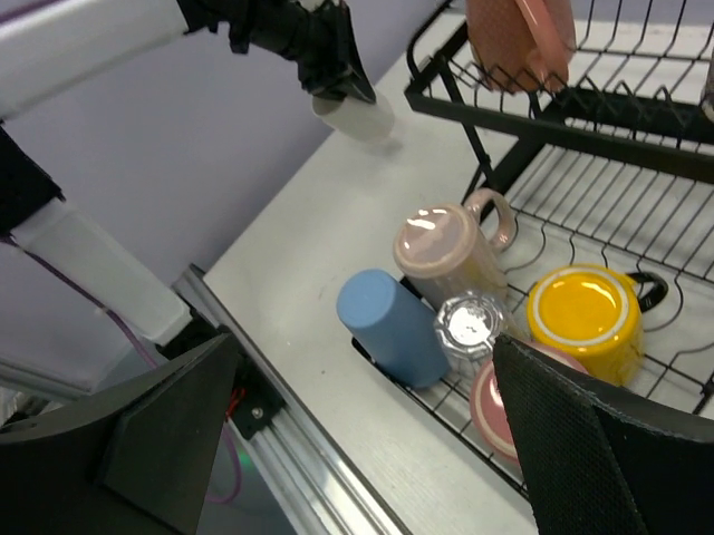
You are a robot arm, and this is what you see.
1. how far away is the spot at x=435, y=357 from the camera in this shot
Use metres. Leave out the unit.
0.433
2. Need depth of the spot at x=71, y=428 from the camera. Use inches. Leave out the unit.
2.6
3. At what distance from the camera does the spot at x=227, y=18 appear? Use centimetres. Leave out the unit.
41.6
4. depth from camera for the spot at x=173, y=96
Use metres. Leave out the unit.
0.687
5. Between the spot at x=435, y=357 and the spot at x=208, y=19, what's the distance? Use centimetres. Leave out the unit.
38.7
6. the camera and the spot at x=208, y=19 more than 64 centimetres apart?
No.
